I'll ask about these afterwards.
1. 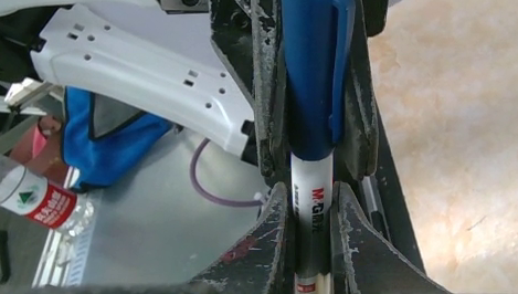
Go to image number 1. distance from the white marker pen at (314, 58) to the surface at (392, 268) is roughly 0.04 m
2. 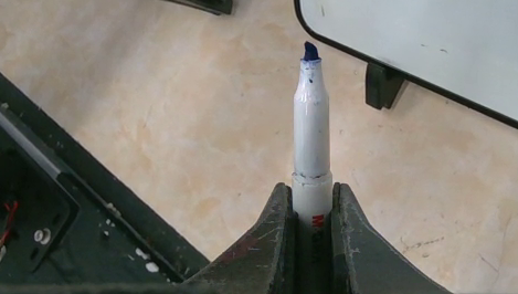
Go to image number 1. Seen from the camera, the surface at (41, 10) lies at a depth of 0.43 m.
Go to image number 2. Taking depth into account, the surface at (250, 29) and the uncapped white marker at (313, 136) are 0.31 m apart.
